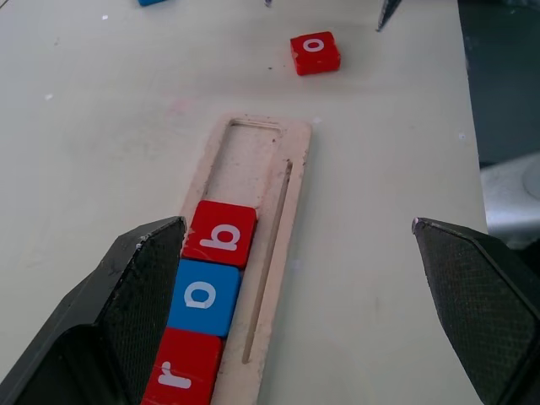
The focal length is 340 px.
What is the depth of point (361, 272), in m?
0.16
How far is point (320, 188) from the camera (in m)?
0.18
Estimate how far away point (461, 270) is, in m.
0.08
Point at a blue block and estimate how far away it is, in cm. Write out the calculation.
Position in the image: (205, 294)
Endpoints: (198, 331), (211, 263)
Apparent size = sqrt((211 - 198)^2 + (331 - 263)^2) = 69 px
Physical size: about 3.0 cm
Depth = focal length * physical size / apparent size = 340 * 3.0 / 69 = 14.8 cm
